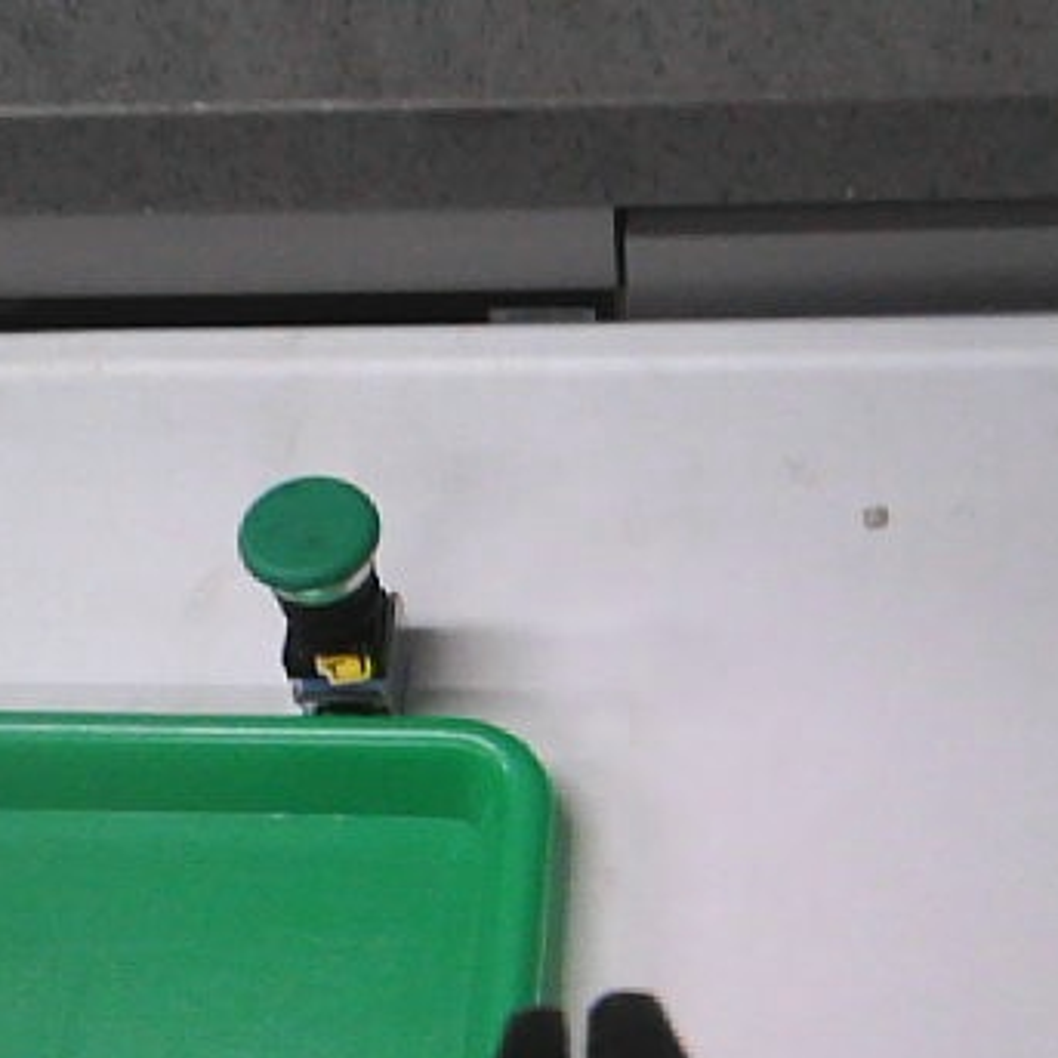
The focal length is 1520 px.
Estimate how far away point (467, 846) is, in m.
0.435
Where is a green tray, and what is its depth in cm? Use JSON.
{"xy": [35, 1050], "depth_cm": 40.7}
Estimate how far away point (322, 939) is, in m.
0.421
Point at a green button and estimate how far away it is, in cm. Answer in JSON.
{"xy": [309, 538], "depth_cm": 40.1}
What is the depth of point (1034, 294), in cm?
54.0
